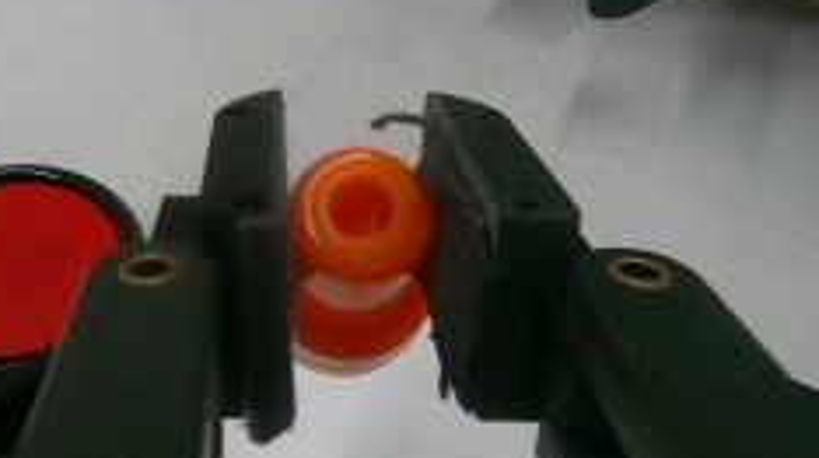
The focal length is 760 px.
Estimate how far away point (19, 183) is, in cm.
21.4
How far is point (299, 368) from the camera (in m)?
0.206
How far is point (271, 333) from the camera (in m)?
0.084
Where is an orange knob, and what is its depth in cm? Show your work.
Location: (358, 204)
Edges: (362, 148), (362, 372)
Size in the image = 372 − 148 = 224 px
Real size ≈ 3.2 cm
Distance from the camera = focal length × real size / size in the image = 760 × 3.2 / 224 = 10.9 cm
